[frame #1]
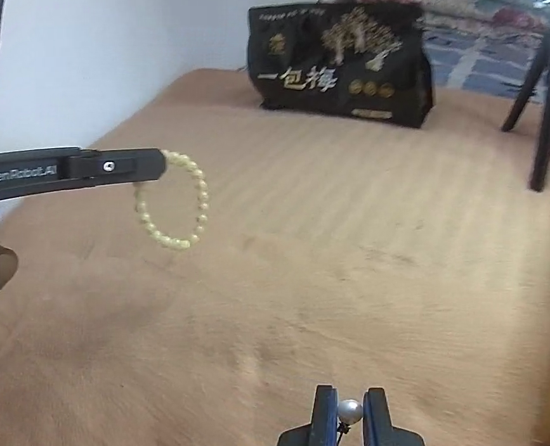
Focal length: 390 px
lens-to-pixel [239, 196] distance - 36cm
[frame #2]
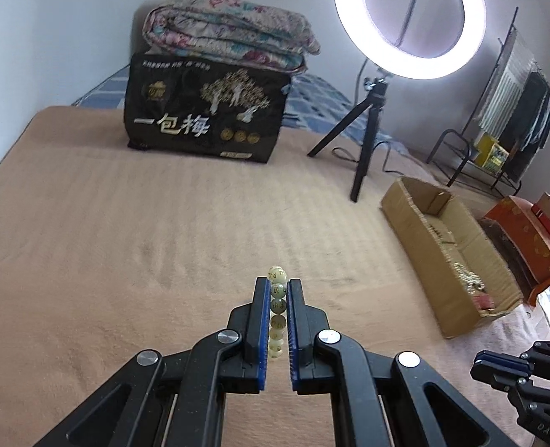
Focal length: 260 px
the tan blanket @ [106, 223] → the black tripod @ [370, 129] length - 39cm
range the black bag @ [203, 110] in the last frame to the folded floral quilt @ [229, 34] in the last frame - 77cm
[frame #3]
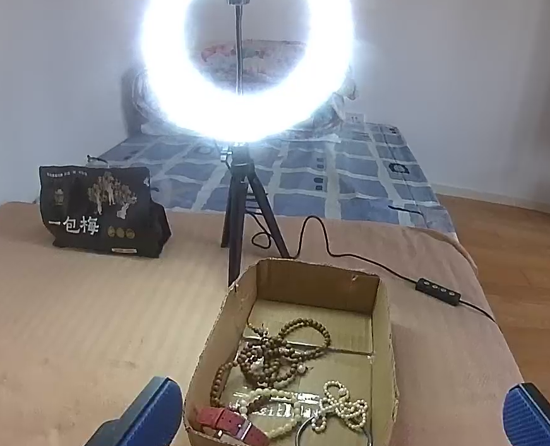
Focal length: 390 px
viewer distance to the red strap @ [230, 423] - 28cm
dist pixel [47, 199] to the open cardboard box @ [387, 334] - 59cm
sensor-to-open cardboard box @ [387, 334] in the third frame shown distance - 38cm
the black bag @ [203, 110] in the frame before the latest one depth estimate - 33cm
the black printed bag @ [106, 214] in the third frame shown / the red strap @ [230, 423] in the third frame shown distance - 43cm
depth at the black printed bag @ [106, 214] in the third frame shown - 59cm
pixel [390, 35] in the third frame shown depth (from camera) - 151cm
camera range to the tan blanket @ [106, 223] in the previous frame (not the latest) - 23cm
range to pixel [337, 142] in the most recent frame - 129cm
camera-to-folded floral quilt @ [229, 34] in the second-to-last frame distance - 82cm
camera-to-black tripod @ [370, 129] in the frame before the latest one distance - 38cm
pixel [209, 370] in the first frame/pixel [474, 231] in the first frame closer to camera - pixel [209, 370] in the first frame
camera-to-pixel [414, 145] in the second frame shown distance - 199cm
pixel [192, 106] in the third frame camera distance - 49cm
